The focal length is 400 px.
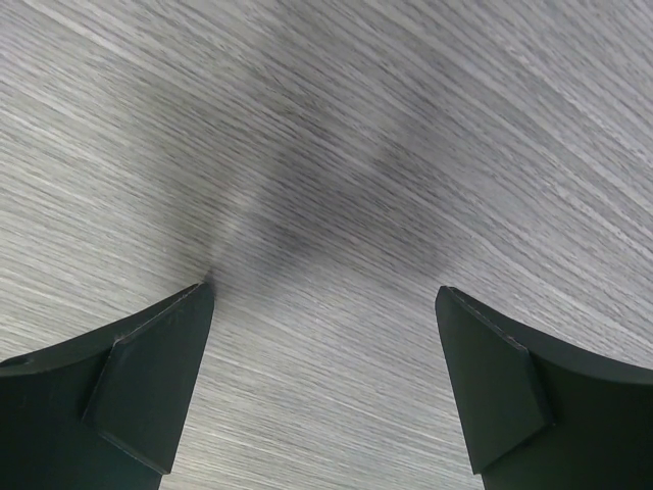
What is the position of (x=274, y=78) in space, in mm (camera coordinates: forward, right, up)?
(123, -16, 51)

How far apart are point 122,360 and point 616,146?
6.82 inches

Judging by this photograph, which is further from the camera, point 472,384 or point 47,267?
point 47,267

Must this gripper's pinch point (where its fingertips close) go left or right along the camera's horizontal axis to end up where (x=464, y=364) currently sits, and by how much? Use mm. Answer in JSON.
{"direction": "right", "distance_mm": 43}

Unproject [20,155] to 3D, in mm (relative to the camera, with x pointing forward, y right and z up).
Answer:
(124, -97, 28)

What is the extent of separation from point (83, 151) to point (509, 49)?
0.458 ft

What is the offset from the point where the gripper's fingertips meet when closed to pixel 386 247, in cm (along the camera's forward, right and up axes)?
(0.4, 2.5, 1.7)

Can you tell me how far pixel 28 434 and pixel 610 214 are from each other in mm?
191

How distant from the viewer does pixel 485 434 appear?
104 mm

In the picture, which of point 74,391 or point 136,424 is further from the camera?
point 136,424

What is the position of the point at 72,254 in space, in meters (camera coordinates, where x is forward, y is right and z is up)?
(0.141, -0.091, -0.004)

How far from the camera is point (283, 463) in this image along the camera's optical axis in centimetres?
20.2

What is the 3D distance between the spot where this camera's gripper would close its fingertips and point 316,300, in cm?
1.2

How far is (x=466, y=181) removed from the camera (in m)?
0.145

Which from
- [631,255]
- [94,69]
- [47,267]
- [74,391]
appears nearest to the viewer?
[74,391]

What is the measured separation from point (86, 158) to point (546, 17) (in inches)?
5.98

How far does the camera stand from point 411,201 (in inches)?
5.75

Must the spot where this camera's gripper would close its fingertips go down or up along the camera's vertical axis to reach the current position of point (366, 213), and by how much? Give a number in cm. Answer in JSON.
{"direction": "up", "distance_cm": 2.9}

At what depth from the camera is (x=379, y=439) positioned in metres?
0.202

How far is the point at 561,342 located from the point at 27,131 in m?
0.160

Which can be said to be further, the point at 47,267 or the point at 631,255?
the point at 631,255

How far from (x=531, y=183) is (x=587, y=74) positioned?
0.039 m

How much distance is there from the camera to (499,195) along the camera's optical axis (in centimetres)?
14.9

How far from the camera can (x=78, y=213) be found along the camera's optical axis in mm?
134

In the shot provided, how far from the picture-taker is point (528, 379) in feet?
0.266

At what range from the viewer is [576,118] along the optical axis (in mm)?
139

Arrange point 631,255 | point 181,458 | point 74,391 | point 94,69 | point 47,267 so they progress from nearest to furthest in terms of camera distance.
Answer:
1. point 74,391
2. point 94,69
3. point 47,267
4. point 631,255
5. point 181,458
